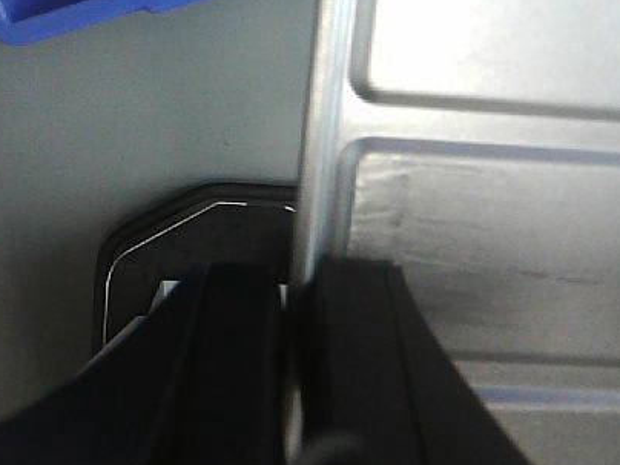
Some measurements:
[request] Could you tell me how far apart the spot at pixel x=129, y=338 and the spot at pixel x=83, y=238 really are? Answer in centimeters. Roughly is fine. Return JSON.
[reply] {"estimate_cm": 88}
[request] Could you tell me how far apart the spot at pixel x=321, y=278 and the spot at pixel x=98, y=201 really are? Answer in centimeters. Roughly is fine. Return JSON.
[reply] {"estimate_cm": 85}
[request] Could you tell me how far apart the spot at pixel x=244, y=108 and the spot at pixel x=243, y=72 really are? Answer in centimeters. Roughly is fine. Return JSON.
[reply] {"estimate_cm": 4}
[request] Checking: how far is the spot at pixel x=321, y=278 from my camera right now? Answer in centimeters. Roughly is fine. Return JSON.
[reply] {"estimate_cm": 11}
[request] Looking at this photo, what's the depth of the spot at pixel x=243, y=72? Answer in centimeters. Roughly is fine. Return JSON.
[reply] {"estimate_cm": 93}
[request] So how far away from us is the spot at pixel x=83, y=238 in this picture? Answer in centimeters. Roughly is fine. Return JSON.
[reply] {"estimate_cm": 93}
